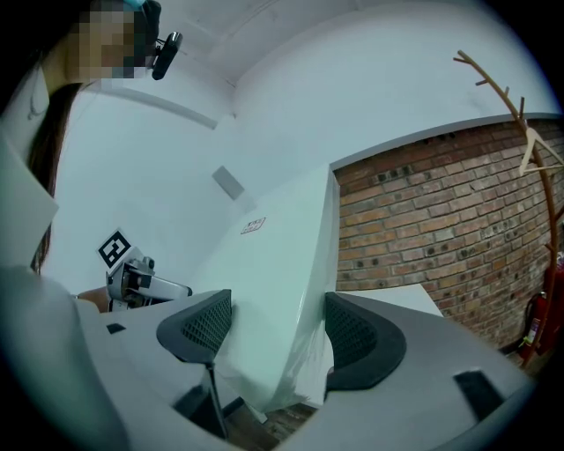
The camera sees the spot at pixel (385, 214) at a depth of 22 in.
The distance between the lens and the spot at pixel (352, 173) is 26 in.
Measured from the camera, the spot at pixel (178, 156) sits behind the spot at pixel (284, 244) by 22 in.
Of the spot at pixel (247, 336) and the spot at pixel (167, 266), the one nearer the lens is the spot at pixel (247, 336).
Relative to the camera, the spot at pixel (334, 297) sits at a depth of 3 in.
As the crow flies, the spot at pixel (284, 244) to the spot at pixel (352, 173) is 29 in.
